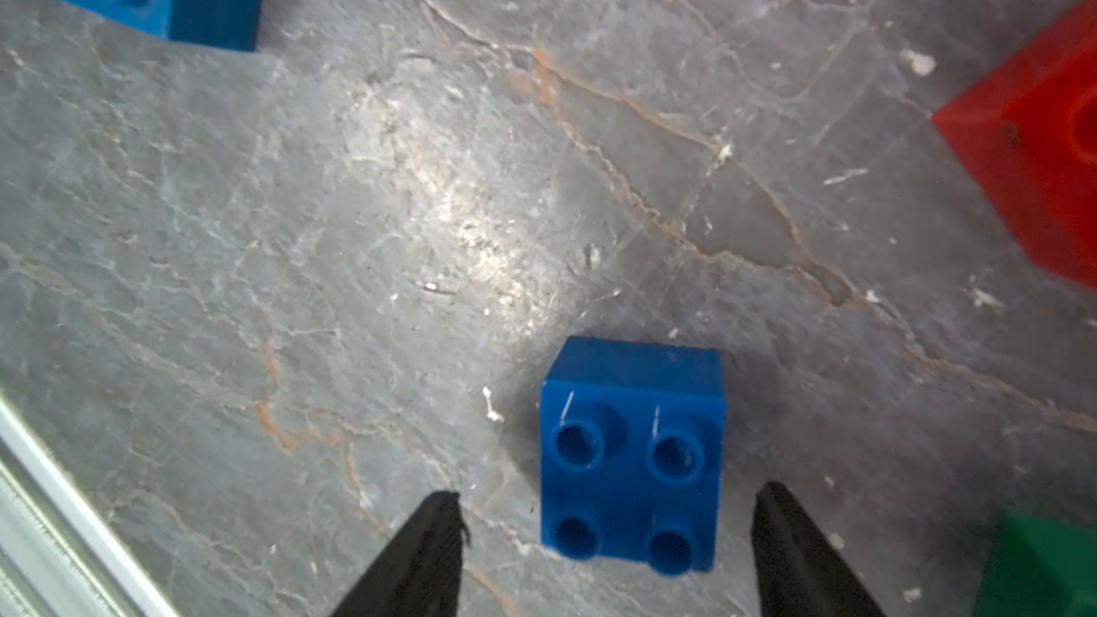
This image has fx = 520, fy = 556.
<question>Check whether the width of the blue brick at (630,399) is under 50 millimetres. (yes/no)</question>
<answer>Yes.</answer>
